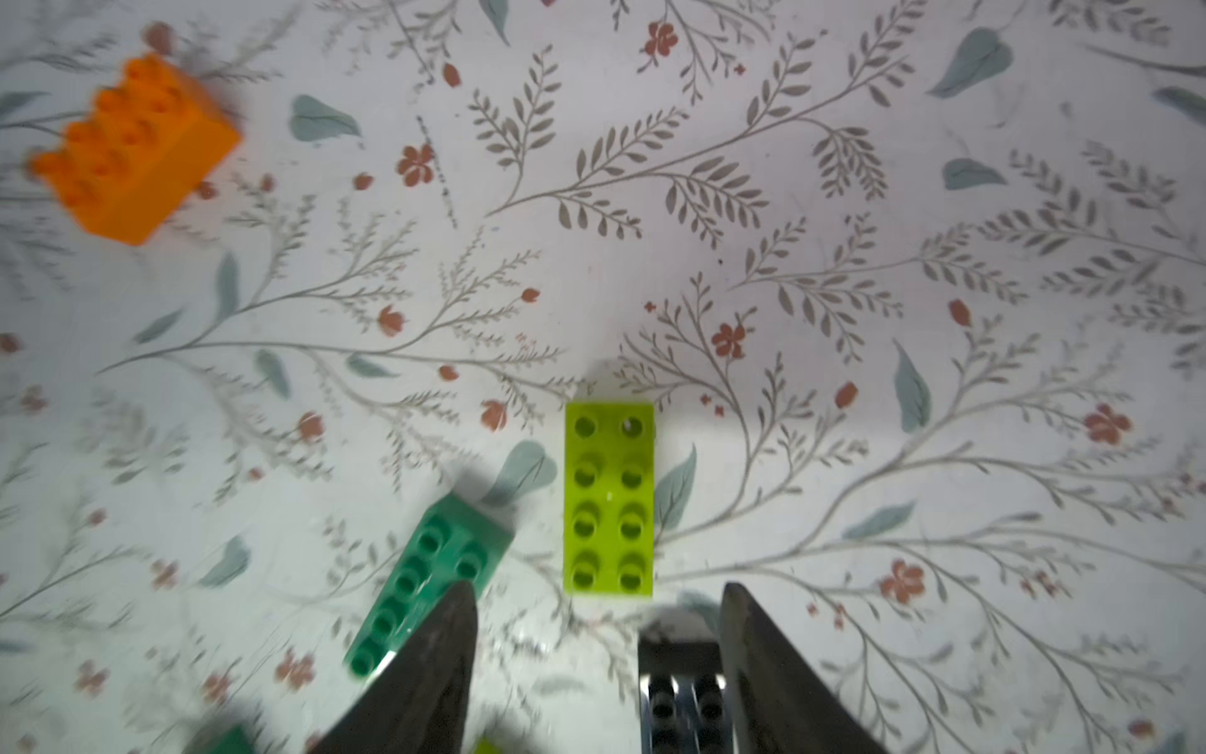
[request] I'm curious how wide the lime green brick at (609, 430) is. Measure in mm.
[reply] Just about 31 millimeters.
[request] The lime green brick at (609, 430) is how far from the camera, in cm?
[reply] The lime green brick at (609, 430) sits about 14.9 centimeters away.
